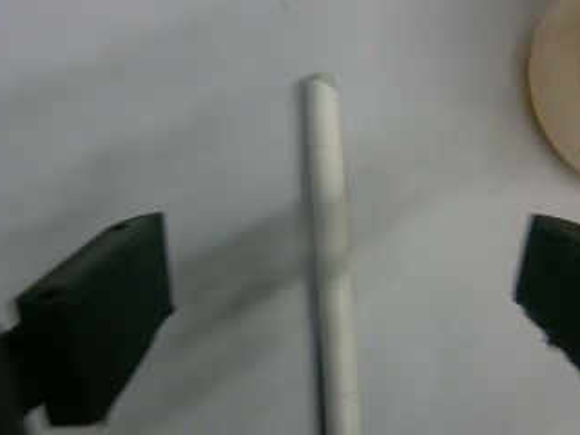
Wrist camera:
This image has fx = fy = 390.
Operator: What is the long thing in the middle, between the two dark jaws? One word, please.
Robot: Stick
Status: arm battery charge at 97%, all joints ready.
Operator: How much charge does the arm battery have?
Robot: The arm battery is at 97%.
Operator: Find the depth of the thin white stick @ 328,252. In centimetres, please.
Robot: ~14.9 centimetres
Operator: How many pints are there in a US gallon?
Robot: There are 8 pints in a US gallon.
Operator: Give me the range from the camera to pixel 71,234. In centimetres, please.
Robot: ~14.1 centimetres
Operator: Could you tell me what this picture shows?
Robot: A thin white stick lies on a pale surface between two black gripper jaws, with part of a rounded beige object at the upper right.
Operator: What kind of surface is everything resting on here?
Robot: A plain, pale grey-white surface
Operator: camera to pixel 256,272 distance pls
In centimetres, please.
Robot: ~15.1 centimetres
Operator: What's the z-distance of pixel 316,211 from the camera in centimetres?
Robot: ~15.0 centimetres
